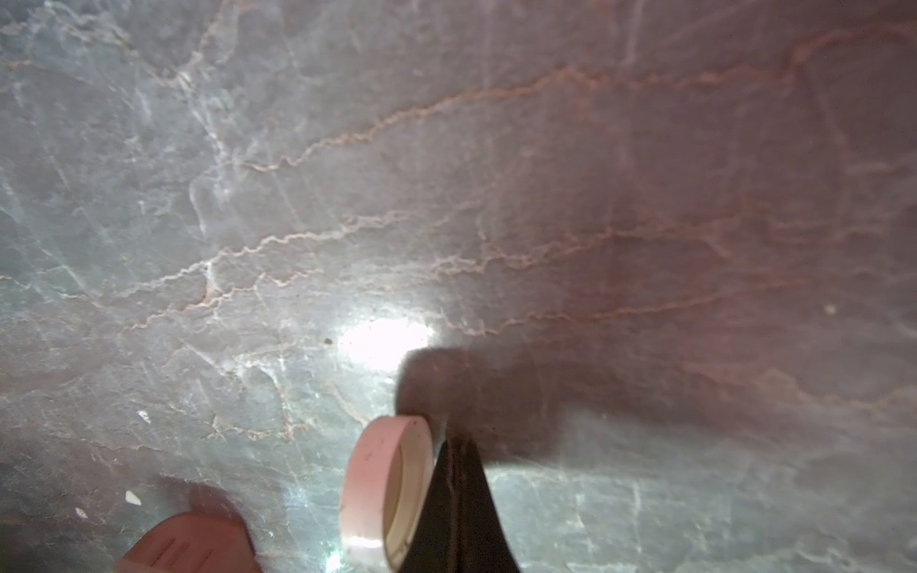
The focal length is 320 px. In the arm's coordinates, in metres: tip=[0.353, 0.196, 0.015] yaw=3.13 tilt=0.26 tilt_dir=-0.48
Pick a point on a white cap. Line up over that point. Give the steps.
White cap: at (385, 488)
Going straight down, the gripper lands at: (452, 452)
Gap right in the image ≈ -0.010 m
Gap up in the image ≈ 0.014 m, ignoring height (the point only appears below the landing spot because of the viewpoint)
Image right, in the arm's axes = (cos(yaw), sin(yaw)) = (cos(3.13), sin(3.13)) = (-1.000, 0.012)
Image up, in the arm's axes = (-sin(yaw), cos(yaw)) = (-0.012, -1.000)
Move = gap right × image right + gap up × image up = -0.010 × (-1.000, 0.012) + 0.014 × (-0.012, -1.000) = (0.010, -0.014) m
New position = tip + move = (0.353, 0.196) + (0.010, -0.014) = (0.363, 0.182) m
Length of the move = √(0.010² + (-0.014)²) = 0.017 m
Lined up before moving (within 0.02 m)? 0.017 < 0.02, so yes
